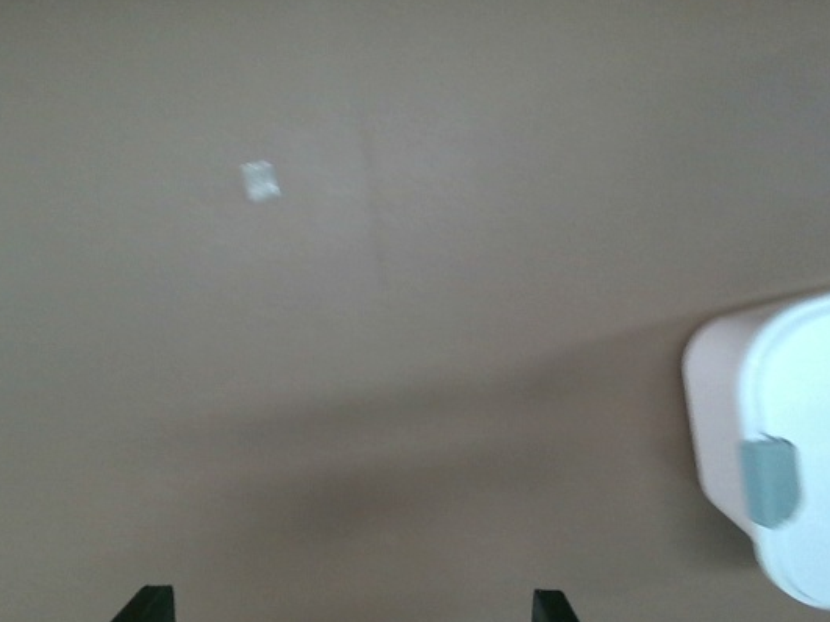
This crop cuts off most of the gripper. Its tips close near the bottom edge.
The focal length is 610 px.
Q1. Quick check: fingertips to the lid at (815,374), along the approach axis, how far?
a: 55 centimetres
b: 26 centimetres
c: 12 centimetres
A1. b

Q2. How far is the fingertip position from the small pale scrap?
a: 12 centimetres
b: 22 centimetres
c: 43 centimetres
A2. c

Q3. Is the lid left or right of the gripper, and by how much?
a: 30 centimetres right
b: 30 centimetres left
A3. a

